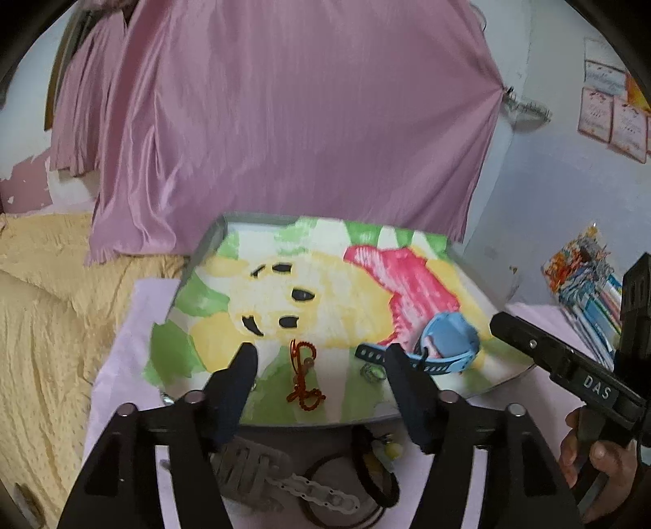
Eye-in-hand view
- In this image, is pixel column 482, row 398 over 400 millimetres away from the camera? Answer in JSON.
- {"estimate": false}
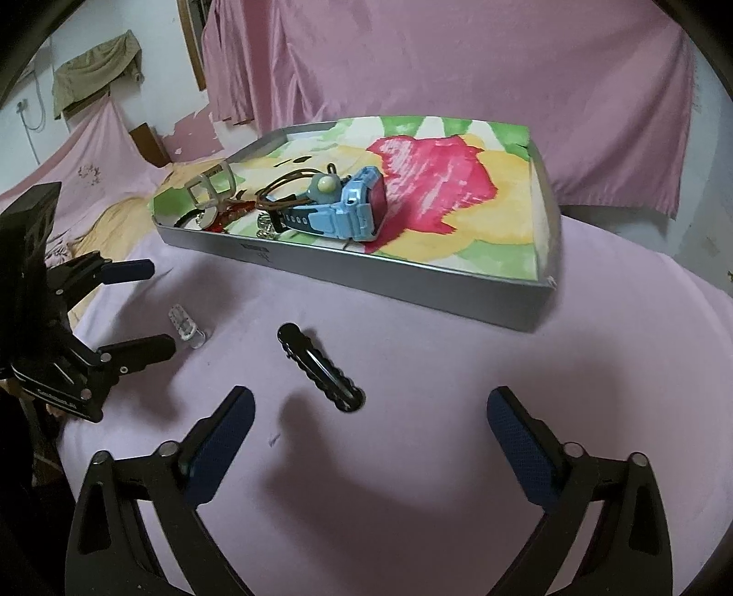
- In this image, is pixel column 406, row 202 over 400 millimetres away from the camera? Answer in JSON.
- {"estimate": false}
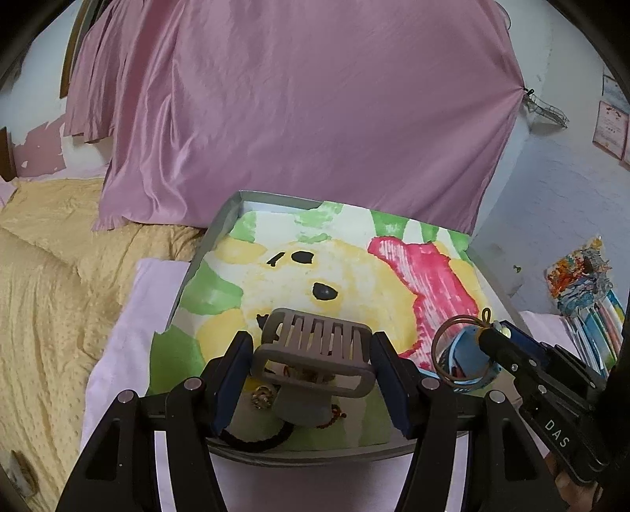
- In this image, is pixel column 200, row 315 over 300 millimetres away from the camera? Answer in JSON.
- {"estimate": false}
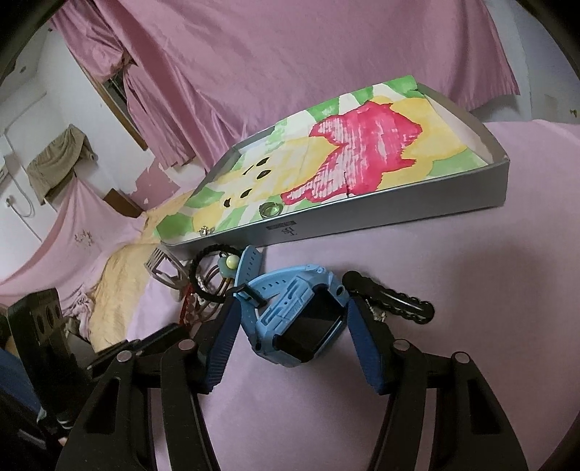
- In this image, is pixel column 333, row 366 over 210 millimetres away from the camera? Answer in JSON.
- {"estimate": false}
